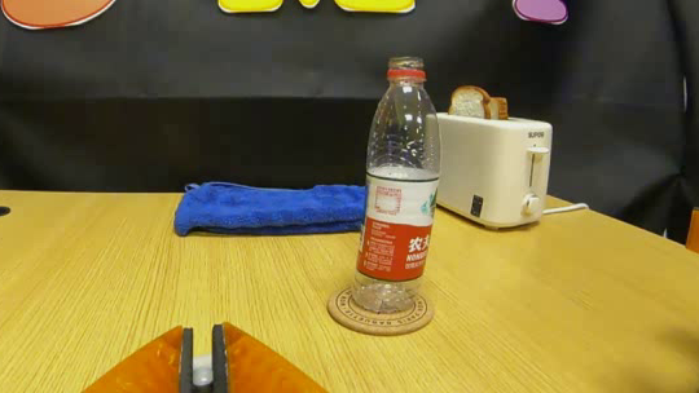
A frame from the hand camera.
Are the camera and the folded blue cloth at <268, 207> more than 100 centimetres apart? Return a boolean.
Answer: false
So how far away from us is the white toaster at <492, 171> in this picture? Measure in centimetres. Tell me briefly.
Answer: Maybe 52.4 centimetres.
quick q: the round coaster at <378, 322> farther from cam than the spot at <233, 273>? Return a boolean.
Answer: false
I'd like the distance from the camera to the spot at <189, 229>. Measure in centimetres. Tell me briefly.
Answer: Roughly 46.8 centimetres.
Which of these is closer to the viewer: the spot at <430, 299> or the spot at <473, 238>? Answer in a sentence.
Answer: That would be the spot at <430, 299>.
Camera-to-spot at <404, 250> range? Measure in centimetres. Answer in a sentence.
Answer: That's 30.4 centimetres.
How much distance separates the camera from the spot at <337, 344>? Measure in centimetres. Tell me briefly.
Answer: 27.5 centimetres from the camera.
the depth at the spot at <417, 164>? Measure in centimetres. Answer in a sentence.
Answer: It's about 29.0 centimetres away.
